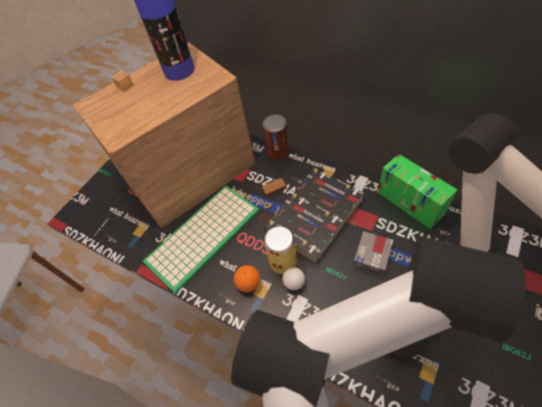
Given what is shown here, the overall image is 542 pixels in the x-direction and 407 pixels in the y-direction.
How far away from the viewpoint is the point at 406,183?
87.9 centimetres

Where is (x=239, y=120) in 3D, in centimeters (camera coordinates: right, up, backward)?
(-8.0, 21.1, -94.4)

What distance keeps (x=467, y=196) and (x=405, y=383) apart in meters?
0.390

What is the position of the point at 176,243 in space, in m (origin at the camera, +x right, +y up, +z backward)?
(-0.245, -0.103, -0.953)

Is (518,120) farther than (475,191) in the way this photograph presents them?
Yes

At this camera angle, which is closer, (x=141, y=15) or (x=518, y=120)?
(x=141, y=15)

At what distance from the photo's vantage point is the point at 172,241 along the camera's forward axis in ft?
3.145

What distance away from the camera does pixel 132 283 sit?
6.384 ft

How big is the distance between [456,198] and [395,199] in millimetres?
354

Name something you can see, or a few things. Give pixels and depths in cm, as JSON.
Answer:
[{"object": "keyboard", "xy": [200, 238], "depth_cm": 95.3}, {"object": "book", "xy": [316, 212], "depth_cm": 94.0}, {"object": "box", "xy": [415, 190], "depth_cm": 86.8}]

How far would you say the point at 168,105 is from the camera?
0.825m

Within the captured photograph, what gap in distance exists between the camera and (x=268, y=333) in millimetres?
398

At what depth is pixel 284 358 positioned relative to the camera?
381 millimetres

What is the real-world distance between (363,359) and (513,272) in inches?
6.63

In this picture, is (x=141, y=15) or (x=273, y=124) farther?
(x=273, y=124)

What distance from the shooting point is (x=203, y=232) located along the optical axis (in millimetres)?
967

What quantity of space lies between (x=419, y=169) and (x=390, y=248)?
0.200 meters

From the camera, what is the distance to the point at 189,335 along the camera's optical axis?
176.0 centimetres
